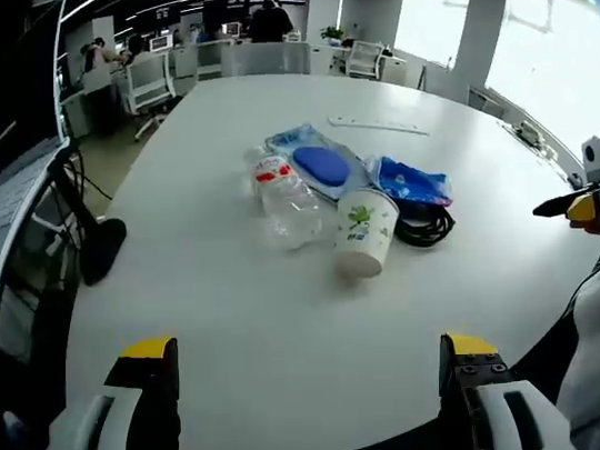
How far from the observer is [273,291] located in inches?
9.30

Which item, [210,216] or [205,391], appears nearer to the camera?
[205,391]

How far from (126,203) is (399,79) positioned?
3.697 metres

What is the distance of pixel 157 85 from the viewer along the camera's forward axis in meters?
1.714

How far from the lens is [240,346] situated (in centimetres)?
19.5

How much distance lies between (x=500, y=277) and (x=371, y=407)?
0.273 meters

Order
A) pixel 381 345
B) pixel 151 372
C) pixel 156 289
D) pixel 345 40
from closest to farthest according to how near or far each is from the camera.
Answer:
pixel 151 372 → pixel 381 345 → pixel 156 289 → pixel 345 40

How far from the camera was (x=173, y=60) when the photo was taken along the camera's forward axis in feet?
11.196

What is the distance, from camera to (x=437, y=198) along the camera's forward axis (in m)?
0.311

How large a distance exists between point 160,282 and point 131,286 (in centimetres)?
4.4

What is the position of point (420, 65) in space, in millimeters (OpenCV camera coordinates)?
(1859, -2568, 2709)

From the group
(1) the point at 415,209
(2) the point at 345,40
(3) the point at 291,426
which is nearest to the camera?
(3) the point at 291,426

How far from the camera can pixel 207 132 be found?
1.550 ft

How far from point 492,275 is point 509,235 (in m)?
0.140

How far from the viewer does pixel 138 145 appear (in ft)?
6.259

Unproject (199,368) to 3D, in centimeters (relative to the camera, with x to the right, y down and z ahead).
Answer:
(-9.6, 13.2, 17.5)

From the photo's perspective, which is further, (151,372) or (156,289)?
(156,289)

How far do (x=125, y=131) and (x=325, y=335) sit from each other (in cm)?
330.3

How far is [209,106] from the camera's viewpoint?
0.598 m

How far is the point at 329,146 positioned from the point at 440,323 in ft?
1.136

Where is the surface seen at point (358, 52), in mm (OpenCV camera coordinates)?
(761, -2363, 2499)

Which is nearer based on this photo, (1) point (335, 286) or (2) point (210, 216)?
(1) point (335, 286)

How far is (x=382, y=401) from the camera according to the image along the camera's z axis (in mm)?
160
